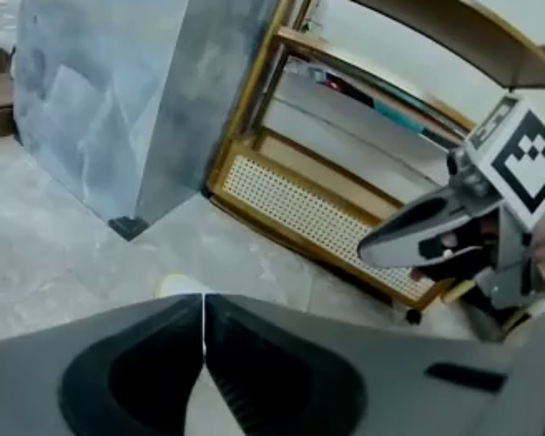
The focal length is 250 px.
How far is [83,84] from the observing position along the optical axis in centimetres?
30.8

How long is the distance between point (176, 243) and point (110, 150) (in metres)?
0.24

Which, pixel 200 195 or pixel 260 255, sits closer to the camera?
pixel 260 255

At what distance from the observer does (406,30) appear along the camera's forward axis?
0.71 meters

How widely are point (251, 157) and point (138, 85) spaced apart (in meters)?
0.33

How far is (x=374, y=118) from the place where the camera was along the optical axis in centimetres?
74.7

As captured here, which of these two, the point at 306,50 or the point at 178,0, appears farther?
the point at 306,50

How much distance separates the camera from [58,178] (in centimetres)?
44.0

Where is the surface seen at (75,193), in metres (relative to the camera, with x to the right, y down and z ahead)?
(-0.428, -0.038, 0.439)

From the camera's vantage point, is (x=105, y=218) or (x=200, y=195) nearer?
(x=105, y=218)

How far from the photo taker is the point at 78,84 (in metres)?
0.31

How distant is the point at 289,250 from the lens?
688 millimetres

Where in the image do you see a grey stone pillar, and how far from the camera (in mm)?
(148, 9), 232 mm

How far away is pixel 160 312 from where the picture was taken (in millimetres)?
90

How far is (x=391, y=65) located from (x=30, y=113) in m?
1.12

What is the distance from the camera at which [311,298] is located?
1.939 feet

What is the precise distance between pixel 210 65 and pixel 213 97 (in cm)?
8.3

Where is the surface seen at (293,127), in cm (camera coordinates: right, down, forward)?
(7.8, -29.6, 81.2)
